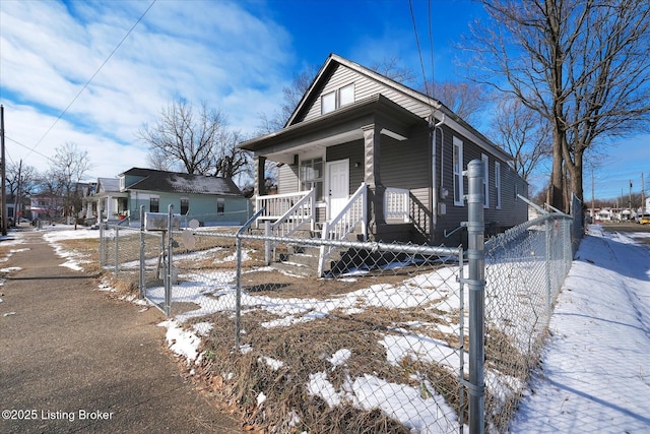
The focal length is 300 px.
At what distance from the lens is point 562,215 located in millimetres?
4996

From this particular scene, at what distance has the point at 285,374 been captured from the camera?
2.37 meters

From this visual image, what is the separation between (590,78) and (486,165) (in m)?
4.93

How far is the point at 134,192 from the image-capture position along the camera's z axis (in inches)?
989

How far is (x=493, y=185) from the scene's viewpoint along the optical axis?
519 inches

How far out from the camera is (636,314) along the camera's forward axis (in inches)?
167

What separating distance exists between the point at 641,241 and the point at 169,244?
21.7 meters

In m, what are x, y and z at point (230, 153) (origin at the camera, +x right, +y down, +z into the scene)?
(-11.62, -7.70, 37.16)

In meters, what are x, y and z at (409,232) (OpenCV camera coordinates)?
(2.38, 0.43, 8.52)

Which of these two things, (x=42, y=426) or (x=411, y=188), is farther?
(x=411, y=188)

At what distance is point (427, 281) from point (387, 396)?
3.66 m

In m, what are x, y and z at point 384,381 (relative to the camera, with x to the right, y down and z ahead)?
(0.44, 1.21, 2.23)

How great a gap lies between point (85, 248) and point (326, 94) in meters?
11.4

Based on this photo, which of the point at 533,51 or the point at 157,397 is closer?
the point at 157,397

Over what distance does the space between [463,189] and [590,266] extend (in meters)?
4.24

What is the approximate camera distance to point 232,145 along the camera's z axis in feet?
120

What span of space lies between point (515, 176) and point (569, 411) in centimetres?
1743

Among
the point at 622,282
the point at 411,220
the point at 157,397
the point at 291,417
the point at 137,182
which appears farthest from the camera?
the point at 137,182

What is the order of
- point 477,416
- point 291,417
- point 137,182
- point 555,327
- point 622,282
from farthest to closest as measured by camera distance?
point 137,182
point 622,282
point 555,327
point 291,417
point 477,416

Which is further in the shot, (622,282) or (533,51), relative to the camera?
(533,51)

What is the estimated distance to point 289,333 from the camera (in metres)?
3.11

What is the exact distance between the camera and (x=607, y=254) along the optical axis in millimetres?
9891

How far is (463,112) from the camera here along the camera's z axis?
25.8m
